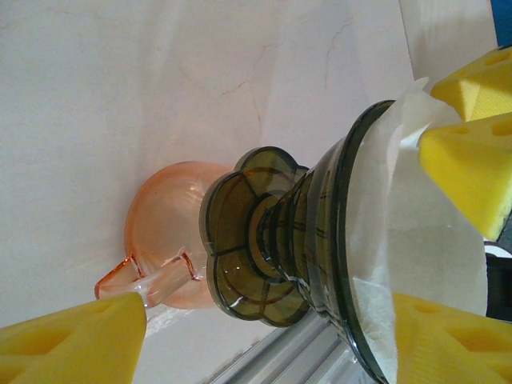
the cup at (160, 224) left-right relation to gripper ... left
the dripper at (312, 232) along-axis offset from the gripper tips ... 2 centimetres
